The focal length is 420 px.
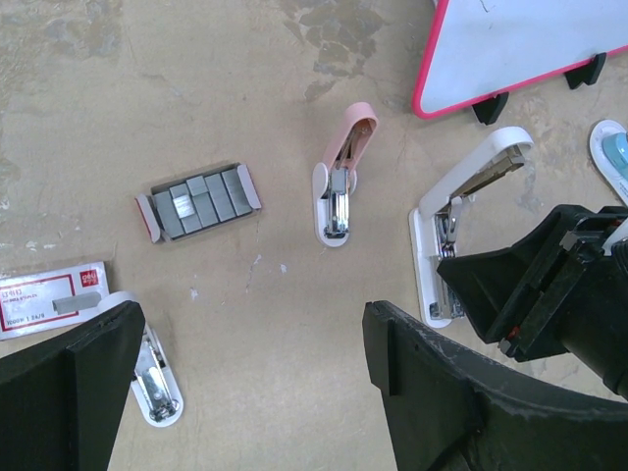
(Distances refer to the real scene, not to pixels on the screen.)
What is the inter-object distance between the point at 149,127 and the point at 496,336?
0.28 meters

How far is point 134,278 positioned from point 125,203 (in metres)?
0.05

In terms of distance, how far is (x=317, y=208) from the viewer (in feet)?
1.11

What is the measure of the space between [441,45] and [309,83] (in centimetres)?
10.5

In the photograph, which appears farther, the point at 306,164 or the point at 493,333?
the point at 306,164

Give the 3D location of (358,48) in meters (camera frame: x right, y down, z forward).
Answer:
(0.039, -0.165, 0.378)

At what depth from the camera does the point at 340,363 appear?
340mm

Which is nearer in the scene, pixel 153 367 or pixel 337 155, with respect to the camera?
pixel 153 367

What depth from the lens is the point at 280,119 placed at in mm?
341

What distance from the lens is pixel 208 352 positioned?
11.78 inches

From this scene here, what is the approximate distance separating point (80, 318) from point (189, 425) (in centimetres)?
10.7

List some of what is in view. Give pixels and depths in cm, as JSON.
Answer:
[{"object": "staples", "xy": [196, 201], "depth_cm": 30.0}, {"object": "pink mini stapler", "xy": [338, 182], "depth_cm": 33.3}, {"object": "red-and-white box sleeve", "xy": [45, 299], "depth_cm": 24.7}]

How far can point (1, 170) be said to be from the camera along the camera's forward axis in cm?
25.8

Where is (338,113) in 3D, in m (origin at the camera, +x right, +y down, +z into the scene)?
(0.020, -0.104, 0.363)

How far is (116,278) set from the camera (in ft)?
0.92

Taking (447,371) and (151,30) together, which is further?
(151,30)

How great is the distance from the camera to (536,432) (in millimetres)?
58

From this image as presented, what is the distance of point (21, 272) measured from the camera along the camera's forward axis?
0.841 ft
